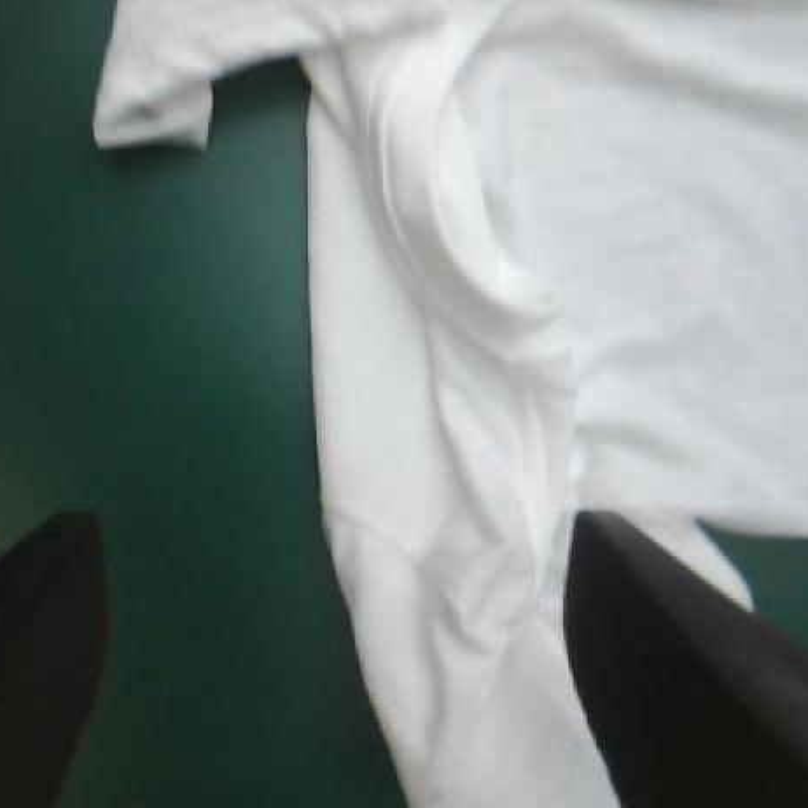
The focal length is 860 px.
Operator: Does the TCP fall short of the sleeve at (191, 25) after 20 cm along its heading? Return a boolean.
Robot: True
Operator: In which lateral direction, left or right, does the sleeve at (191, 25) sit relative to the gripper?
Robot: Left.
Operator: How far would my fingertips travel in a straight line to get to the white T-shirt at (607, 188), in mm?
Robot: 243 mm.
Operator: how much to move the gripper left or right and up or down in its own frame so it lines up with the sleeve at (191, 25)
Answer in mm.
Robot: 52 mm to the left, 69 mm up.
